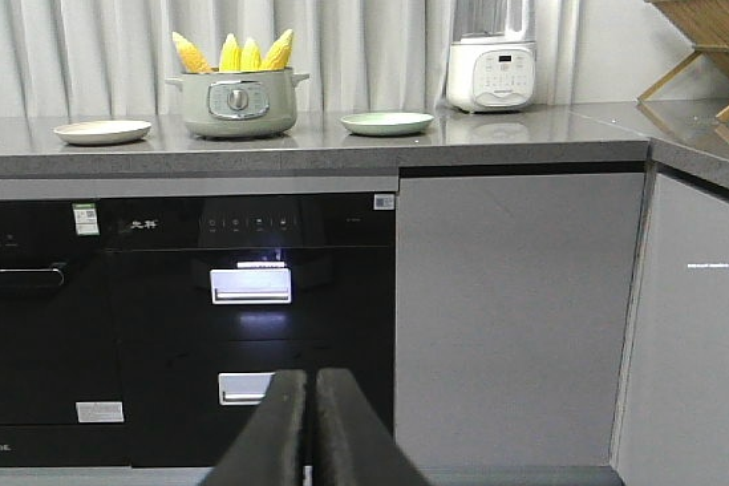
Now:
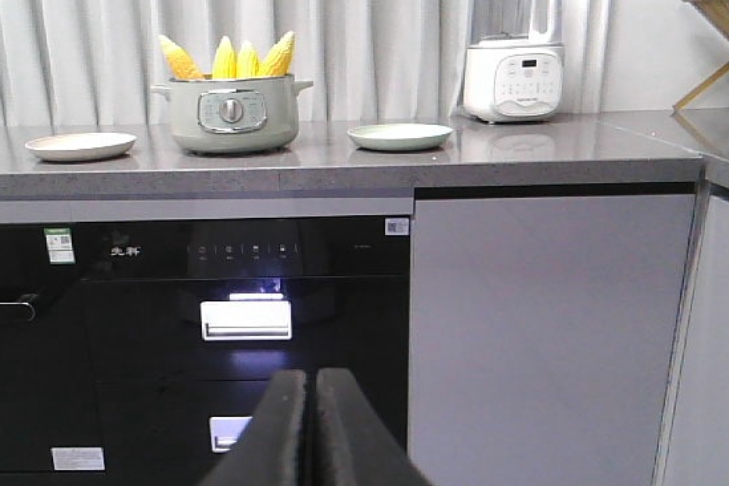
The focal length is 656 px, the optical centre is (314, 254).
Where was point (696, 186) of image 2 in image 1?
[646, 165]
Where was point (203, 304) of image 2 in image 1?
[213, 272]
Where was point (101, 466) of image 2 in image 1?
[121, 419]
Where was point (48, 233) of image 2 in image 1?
[76, 207]
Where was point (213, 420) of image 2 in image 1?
[221, 376]
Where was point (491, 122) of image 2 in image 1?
[472, 112]
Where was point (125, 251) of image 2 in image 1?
[144, 224]
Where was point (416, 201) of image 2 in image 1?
[400, 179]
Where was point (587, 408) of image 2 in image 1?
[553, 364]
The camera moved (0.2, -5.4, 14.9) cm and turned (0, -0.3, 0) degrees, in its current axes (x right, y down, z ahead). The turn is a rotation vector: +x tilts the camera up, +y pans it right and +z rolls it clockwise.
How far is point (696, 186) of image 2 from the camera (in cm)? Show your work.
In image 1: (646, 165)
Lens distortion: small
With the camera's turn undone = (646, 165) rotated by (0, 0.3, 0) degrees = (650, 165)
Shift in x = 650 - 696 = -46 px
Pixels from centre = 650 - 314 = 336 px
Depth = (focal length × move right - pixels from centre × move ahead) / shift = (656 × 0.2 - 336 × 14.9) / (-46) = (131.2 - 5006.4) / (-46) = -4875.2 / (-46) = 106.0 cm
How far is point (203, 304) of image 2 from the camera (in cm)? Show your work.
In image 1: (213, 272)
Lens distortion: small
With the camera's turn undone = (213, 272) rotated by (0, 0.3, 0) degrees = (217, 272)
Shift in y = 272 - 304 = -32 px
Pixels from centre = 272 - 254 = 18 px
Depth = (focal length × move down - pixels from centre × move ahead) / shift = (656 × (-5.4) - 18 × 14.9) / (-32) = (-3542.4 - 268.2) / (-32) = -3810.6 / (-32) = 119.1 cm
